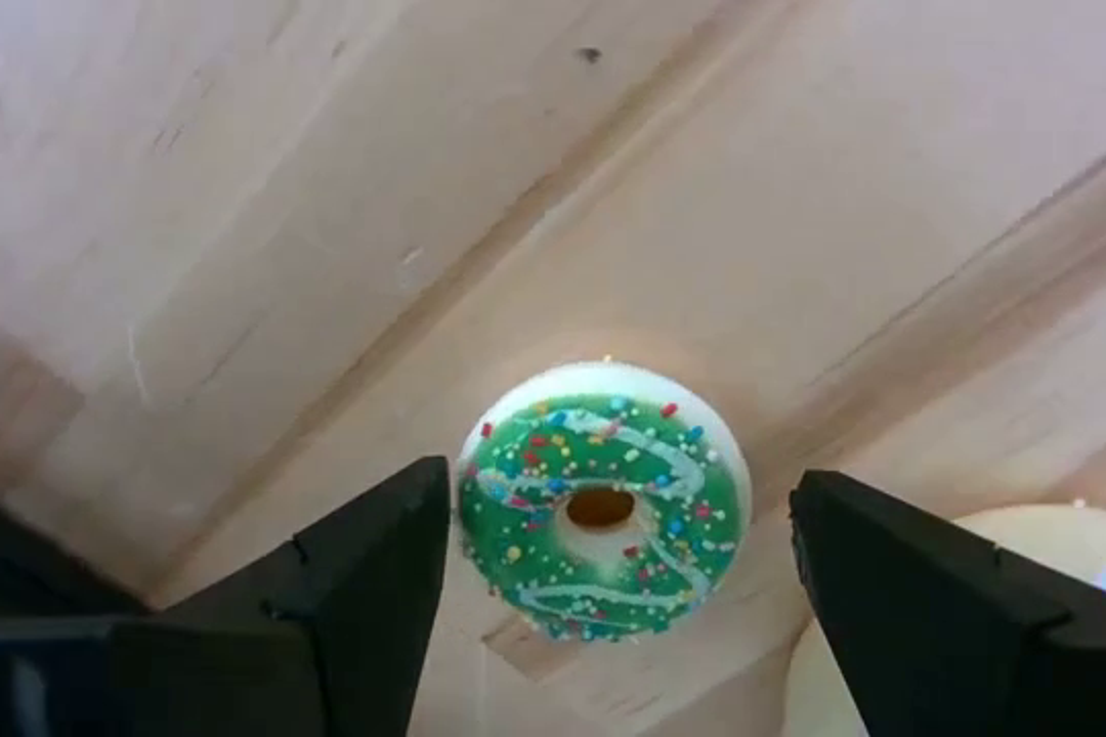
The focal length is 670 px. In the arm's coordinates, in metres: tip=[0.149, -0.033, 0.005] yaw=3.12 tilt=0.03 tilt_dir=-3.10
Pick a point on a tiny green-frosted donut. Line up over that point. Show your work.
Tiny green-frosted donut: at (603, 502)
Spot straight below the gripper: (628, 490)
Gap right in the picture ≈ -0.003 m
Gap up in the picture ≈ -0.007 m
Picture right, in the arm's axes = (cos(yaw), sin(yaw)) = (cos(3.12), sin(3.12)) = (-1.000, 0.022)
Picture up, in the arm's axes = (-sin(yaw), cos(yaw)) = (-0.022, -1.000)
Move = gap right · picture right + gap up · picture up = -0.003 · (-1.000, 0.022) + (-0.007) · (-0.022, -1.000) = (0.003, 0.007) m
Target = tip + move = (0.149, -0.033) + (0.003, 0.007) = (0.152, -0.026) m
Length of the move = √(0.003² + 0.007²) = 0.008 m
Lined up already (within 0.02 m)? 0.008 < 0.02, so yes
